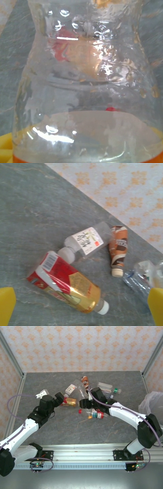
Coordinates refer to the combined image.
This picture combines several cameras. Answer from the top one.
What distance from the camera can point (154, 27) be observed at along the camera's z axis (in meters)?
0.23

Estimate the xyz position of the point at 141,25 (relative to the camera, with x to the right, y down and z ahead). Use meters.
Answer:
(0.116, -0.110, 0.247)

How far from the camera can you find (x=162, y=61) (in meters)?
0.21

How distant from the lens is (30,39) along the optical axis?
41.6 centimetres

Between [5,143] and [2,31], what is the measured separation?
1.838 feet

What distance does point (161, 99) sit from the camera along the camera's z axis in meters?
0.20

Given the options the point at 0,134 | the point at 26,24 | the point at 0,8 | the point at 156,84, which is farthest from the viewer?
the point at 0,8

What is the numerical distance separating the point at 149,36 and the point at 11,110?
380 mm

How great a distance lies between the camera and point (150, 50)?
226mm

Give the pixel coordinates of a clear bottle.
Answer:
(90,85)

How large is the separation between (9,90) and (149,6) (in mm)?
411

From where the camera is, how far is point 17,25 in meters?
0.47

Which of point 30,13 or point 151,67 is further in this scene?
point 30,13

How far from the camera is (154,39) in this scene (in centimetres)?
22.7

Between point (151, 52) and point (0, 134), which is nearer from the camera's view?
point (151, 52)

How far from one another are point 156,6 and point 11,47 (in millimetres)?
437

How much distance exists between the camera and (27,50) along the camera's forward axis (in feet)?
1.34

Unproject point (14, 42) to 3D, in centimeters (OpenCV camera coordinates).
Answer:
(-22.4, -13.1, 45.7)
